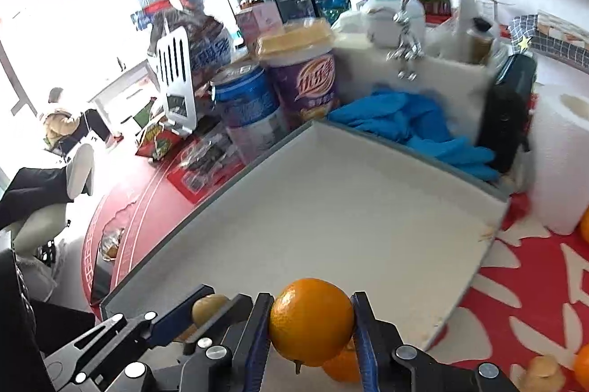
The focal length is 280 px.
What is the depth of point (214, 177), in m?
0.304
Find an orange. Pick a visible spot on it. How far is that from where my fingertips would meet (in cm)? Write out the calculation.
Where the fingertips would meet: pixel (314, 305), depth ≈ 12.9 cm
Orange: pixel (313, 314), depth ≈ 9.6 cm
Forward = object depth − fingertip depth = 9.6 − 12.9 = -3.3 cm
Right of the fingertips ≈ -0.1 cm
Down from the fingertips ≈ -0.6 cm
Straight-line distance = √(forward² + right² + down²) = √((-3.3)² + (-0.1)² + (-0.6)²) = 3.4 cm
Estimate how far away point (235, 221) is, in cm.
25.0
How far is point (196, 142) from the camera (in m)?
0.330
